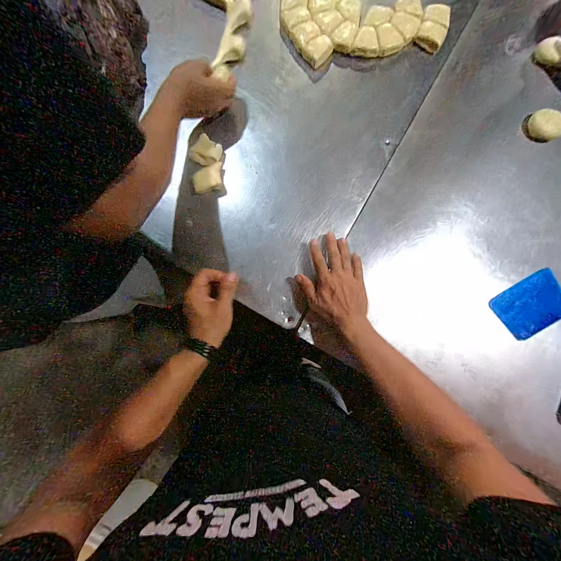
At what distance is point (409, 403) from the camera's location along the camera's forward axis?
0.349 m

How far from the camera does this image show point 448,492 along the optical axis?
28.4 cm

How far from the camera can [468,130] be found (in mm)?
524

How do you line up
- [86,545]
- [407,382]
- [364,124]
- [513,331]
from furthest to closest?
[364,124]
[513,331]
[407,382]
[86,545]

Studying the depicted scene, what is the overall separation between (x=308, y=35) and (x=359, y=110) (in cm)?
18.8

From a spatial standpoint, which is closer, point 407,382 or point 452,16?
point 407,382

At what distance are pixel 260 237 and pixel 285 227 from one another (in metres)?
0.052

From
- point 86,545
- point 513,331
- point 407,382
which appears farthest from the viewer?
point 513,331

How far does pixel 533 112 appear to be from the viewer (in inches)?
20.57

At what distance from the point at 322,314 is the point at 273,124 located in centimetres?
39.2

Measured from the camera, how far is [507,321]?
1.553ft

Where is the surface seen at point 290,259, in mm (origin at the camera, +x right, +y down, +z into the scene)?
(19, -39, 493)

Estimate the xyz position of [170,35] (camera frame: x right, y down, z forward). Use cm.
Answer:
(-27.4, -61.1, 65.3)

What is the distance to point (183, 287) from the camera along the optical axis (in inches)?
15.94

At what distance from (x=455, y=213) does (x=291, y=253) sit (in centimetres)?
31.5

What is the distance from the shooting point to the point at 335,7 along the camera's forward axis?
54.6cm

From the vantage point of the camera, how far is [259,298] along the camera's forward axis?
0.482 m

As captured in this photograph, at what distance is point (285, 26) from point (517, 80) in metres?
0.496

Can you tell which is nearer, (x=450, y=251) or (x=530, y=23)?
(x=450, y=251)

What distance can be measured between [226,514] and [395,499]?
0.242 m

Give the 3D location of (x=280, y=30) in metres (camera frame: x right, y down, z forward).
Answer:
(0.000, -0.520, 0.546)

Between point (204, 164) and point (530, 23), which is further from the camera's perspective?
point (530, 23)

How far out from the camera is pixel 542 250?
19.58 inches
